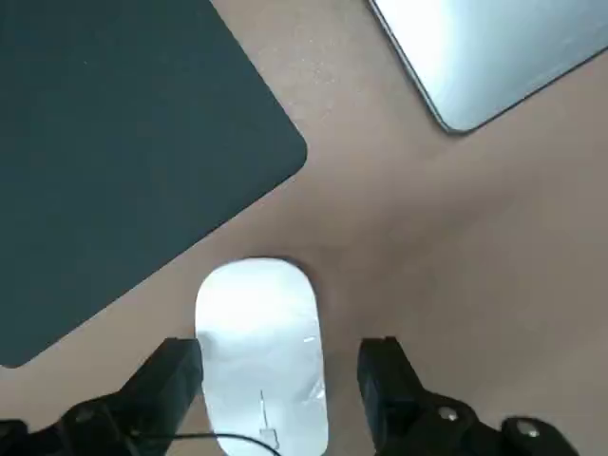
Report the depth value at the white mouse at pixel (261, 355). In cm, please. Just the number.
17.2
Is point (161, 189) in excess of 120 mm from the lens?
yes
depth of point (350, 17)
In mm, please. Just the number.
157
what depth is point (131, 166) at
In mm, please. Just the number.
175
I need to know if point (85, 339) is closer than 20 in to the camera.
yes
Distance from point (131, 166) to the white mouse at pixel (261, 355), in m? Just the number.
0.109
